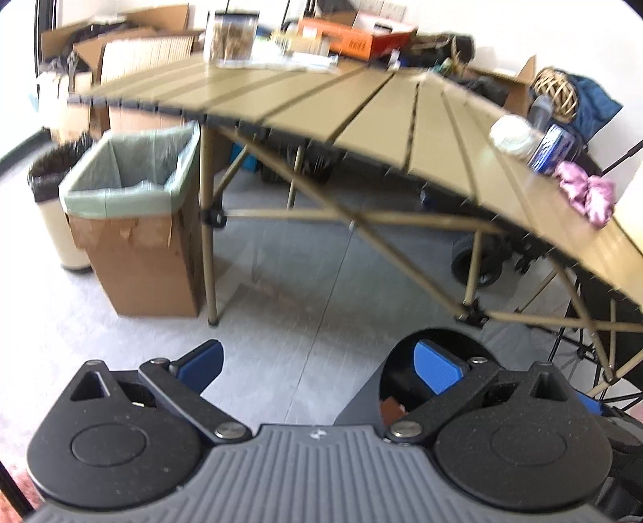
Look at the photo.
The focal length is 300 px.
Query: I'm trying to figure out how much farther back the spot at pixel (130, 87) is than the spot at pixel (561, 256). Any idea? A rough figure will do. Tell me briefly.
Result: Depth-wise, the spot at pixel (130, 87) exceeds the spot at pixel (561, 256) by 6 cm.
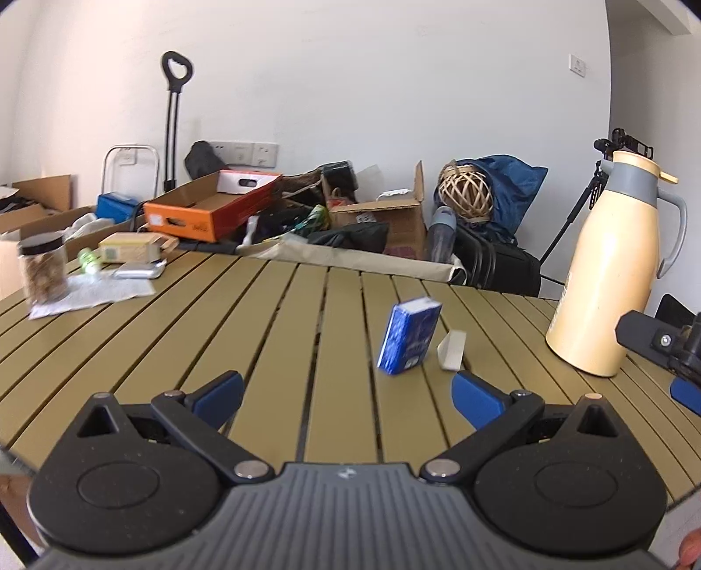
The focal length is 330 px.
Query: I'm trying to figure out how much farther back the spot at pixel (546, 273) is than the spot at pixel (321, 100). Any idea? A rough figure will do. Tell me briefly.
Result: Depth-wise, the spot at pixel (546, 273) exceeds the spot at pixel (321, 100) by 18 cm.
